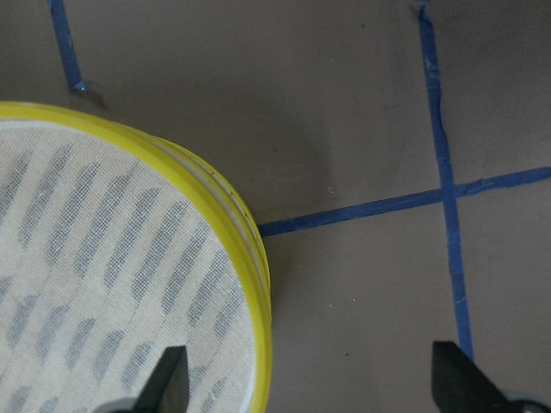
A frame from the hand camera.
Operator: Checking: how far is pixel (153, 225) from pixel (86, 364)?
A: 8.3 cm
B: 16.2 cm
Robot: A
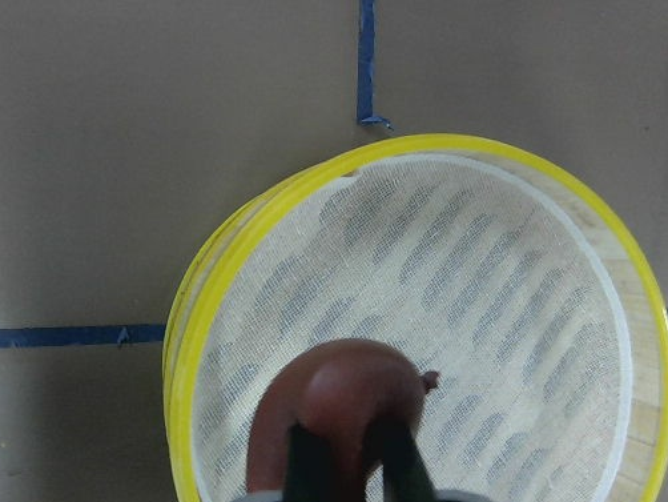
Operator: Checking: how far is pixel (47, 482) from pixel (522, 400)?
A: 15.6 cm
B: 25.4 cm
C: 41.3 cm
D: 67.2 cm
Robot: B
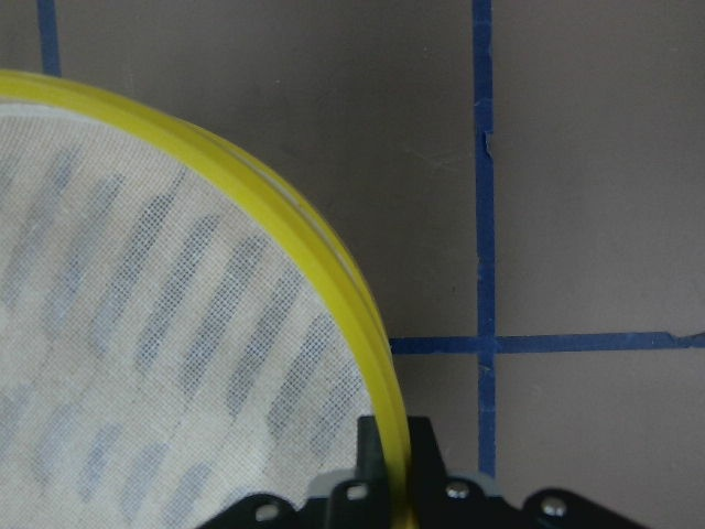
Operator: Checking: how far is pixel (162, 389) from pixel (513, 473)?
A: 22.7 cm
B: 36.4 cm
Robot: A
